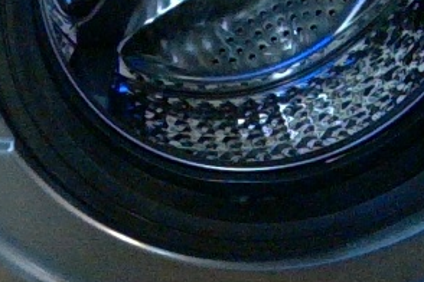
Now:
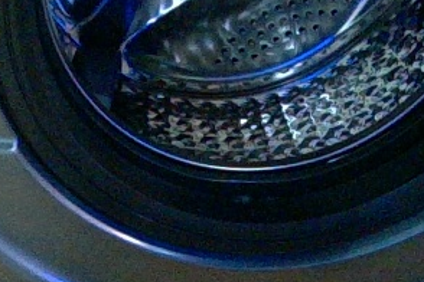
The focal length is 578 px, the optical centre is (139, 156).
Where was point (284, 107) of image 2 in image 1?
[282, 107]
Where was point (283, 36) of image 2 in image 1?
[281, 36]
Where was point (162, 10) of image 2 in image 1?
[159, 10]
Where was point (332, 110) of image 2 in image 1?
[330, 110]
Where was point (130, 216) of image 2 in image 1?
[128, 217]
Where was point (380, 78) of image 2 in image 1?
[377, 78]
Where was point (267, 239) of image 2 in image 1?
[265, 239]
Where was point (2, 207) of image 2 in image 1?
out of view
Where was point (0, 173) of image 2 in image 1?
out of view
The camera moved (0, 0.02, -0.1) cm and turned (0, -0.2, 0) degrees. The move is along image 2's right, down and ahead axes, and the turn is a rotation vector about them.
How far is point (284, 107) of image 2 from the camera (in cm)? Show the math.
Match in image 1: (282, 107)
Lens distortion: small
Without the rotation = (282, 107) rotated by (0, 0.2, 0) degrees = (284, 107)
Parallax in x = 284 − 284 = 0 px, too small to triangulate
Estimated depth ≈ 68.6 cm
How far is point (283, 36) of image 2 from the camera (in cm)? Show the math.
Match in image 1: (281, 36)
Lens distortion: small
Without the rotation = (281, 36) rotated by (0, 0.2, 0) degrees = (283, 36)
Parallax in x = 283 − 283 = 0 px, too small to triangulate
Estimated depth ≈ 77.9 cm
